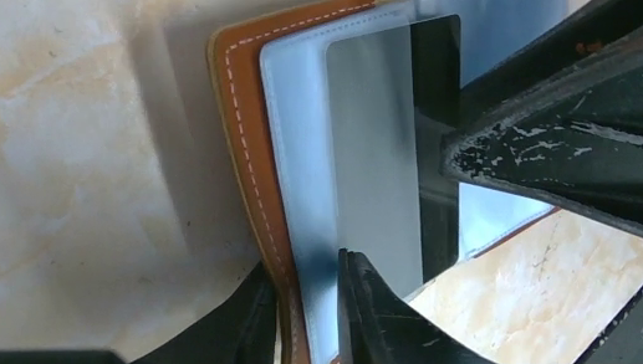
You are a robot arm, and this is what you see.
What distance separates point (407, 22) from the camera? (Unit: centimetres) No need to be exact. 15 cm.
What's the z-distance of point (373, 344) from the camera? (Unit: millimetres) 86 mm.
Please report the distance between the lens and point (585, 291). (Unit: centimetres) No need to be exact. 30 cm.
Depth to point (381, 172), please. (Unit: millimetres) 156 mm.
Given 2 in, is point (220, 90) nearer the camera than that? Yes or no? No.
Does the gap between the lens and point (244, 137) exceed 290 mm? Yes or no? No.
